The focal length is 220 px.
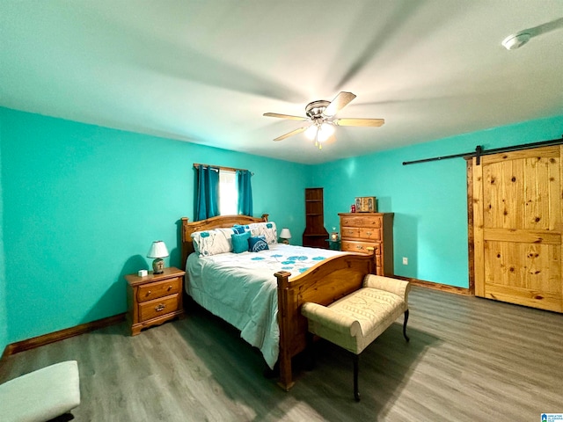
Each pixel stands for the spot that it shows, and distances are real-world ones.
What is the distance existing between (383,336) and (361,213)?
85.4 inches

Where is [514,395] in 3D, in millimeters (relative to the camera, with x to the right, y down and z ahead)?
(1651, 1308, 1552)

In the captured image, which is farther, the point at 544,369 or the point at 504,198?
the point at 504,198

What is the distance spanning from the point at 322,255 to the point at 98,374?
8.01 feet

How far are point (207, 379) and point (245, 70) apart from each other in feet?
8.07

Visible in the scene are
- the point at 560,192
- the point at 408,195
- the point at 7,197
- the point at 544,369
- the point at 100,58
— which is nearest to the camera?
the point at 100,58

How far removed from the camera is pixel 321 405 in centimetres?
152

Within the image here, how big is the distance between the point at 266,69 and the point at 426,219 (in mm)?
3488

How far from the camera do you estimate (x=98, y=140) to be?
2662 mm

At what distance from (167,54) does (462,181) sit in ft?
13.3

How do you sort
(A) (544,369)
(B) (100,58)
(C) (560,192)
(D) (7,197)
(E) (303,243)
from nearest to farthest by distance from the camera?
(B) (100,58) → (A) (544,369) → (D) (7,197) → (C) (560,192) → (E) (303,243)

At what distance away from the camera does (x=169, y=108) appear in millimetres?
2256

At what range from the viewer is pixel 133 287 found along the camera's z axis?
8.04 ft

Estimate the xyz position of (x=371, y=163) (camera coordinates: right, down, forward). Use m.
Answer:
(1.80, -0.94, 4.36)

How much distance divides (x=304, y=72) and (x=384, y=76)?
65 cm

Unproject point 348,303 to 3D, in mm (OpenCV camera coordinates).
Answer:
(621, 857, 2020)

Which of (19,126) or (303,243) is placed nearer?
(19,126)

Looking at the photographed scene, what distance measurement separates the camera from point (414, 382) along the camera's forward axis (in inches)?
66.7

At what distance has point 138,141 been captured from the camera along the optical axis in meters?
2.95

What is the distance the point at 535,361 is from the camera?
1.87 metres

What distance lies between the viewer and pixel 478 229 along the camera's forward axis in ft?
10.5

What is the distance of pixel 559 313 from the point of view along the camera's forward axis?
2697mm

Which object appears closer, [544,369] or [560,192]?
[544,369]
